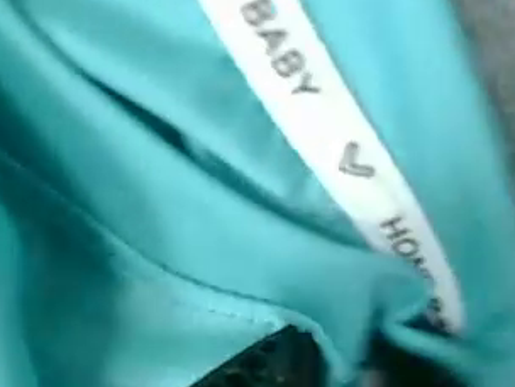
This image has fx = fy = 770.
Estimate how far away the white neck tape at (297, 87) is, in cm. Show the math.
Physical size: about 1.1 cm
Edges: (264, 106), (336, 67)
Size in pixels = sqrt((336 - 264)^2 + (106 - 67)^2) = 82 px
Distance = focal length * physical size / size in pixels = 770 * 1.1 / 82 = 10.3 cm
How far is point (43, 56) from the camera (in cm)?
9.9
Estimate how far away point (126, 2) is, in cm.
9.6
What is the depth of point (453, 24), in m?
0.092
